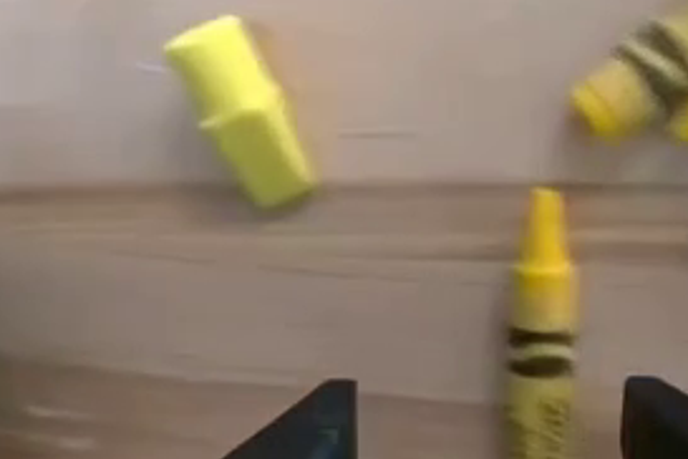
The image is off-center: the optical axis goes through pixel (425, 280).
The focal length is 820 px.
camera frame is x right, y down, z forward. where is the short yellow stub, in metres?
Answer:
(-0.023, -0.022, 0.105)
